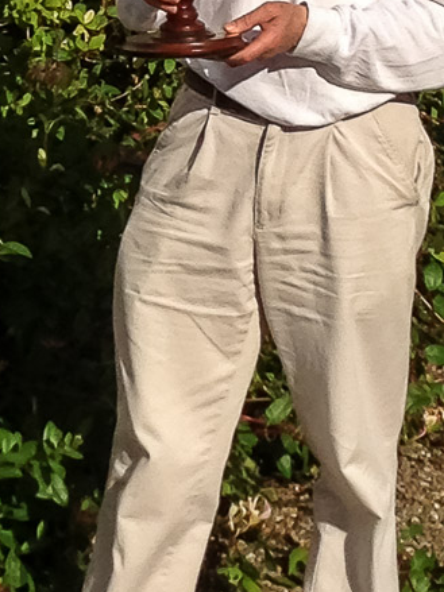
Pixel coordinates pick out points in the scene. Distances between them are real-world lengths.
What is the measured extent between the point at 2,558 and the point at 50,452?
295 millimetres

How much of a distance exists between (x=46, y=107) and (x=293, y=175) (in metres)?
1.14

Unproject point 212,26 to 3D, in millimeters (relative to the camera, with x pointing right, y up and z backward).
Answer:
(-15, 448, -3412)

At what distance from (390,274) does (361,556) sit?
54 centimetres

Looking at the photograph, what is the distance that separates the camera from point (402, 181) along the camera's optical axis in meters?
3.42

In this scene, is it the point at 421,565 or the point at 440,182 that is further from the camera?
the point at 440,182

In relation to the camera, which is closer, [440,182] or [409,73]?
[409,73]

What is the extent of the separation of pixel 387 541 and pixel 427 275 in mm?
1282

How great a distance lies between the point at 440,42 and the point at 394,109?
204mm

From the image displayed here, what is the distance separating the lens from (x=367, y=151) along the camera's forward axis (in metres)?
3.37

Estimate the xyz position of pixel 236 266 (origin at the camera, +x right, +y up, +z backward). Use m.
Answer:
(0.02, 0.05, -3.45)

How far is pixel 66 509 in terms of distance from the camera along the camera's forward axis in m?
4.15

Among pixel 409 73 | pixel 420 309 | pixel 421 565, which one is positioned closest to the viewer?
pixel 409 73

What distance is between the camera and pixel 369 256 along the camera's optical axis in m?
3.41

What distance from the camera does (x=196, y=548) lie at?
11.9ft

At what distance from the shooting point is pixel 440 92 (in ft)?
17.6

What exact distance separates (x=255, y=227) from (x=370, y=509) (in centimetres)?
54

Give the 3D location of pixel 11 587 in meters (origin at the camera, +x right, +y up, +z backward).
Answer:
(-0.40, -0.55, -3.91)

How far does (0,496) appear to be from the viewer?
399cm

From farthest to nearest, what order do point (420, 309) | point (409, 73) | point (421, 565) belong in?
1. point (420, 309)
2. point (421, 565)
3. point (409, 73)

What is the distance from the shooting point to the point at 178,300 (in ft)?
11.4

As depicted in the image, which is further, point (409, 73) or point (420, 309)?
point (420, 309)

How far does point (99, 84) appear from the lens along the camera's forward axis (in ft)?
15.7
